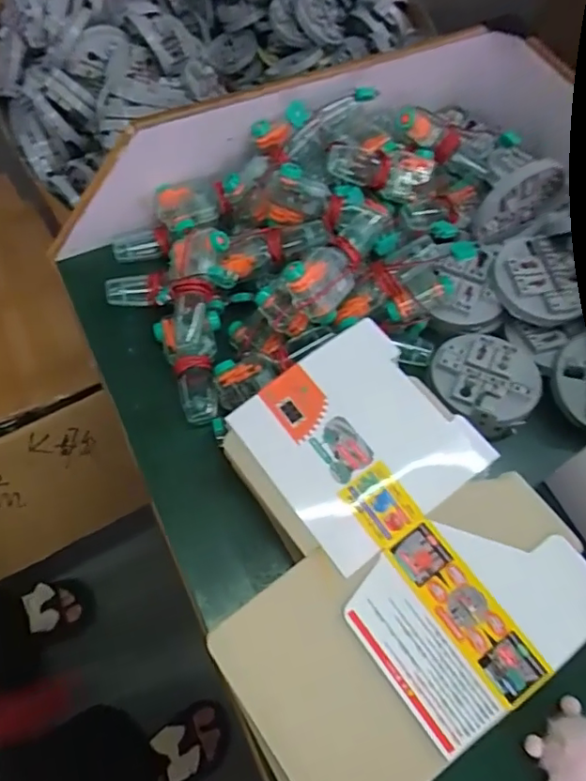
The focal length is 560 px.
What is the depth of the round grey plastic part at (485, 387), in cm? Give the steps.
Opposite edges: (438, 346), (528, 417)
Actual span ≈ 11.4 cm
Span in pixels = √((528 − 438)² + (417 − 346)²) = 115 px
Distance = focal length × actual span ÷ span in pixels = 560 × 11.4 ÷ 115 = 55.5 cm
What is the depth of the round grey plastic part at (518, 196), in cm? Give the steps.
Opposite edges: (472, 233), (563, 166)
Actual span ≈ 12.0 cm
Span in pixels = √((563 − 472)² + (233 − 166)²) = 113 px
Distance = focal length × actual span ÷ span in pixels = 560 × 12.0 ÷ 113 = 59.5 cm
